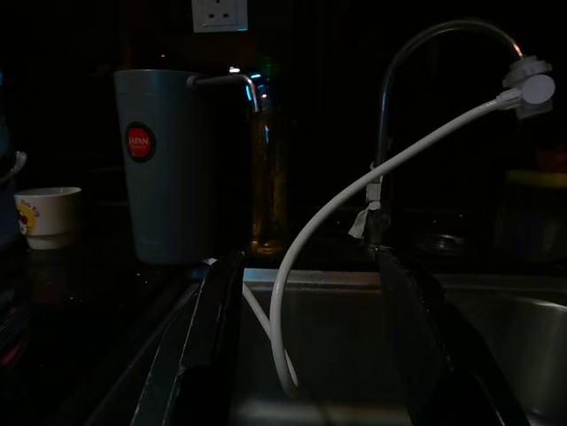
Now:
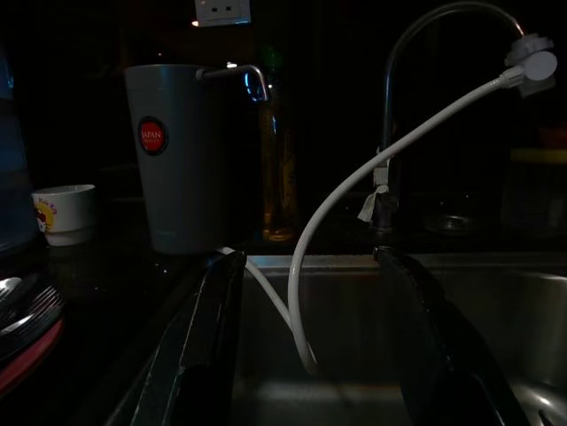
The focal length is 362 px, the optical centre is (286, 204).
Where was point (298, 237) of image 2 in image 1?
[286, 249]
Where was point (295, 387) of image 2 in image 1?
[277, 406]
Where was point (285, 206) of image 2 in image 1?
[275, 218]
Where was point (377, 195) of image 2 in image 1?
[369, 212]
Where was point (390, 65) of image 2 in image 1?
[387, 80]
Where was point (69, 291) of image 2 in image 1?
[43, 300]
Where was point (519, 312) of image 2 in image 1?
[509, 338]
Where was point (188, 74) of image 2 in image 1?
[179, 81]
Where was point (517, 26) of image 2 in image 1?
[516, 47]
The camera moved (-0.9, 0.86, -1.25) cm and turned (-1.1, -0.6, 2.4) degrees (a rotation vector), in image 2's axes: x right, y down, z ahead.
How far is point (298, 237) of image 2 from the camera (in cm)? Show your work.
In image 1: (286, 249)
Lens distortion: small
Corrected for the turn = (286, 249) rotated by (1.1, 0.6, -2.4) degrees = (292, 242)
Disparity in x = 292 - 298 = -6 px, too small to triangulate
Depth ~ 54.7 cm
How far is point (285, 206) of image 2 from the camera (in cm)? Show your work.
In image 1: (275, 218)
Lens distortion: small
Corrected for the turn = (275, 218) rotated by (1.1, 0.6, -2.4) degrees = (279, 211)
Disparity in x = 279 - 285 = -6 px, too small to triangulate
Depth ~ 52.9 cm
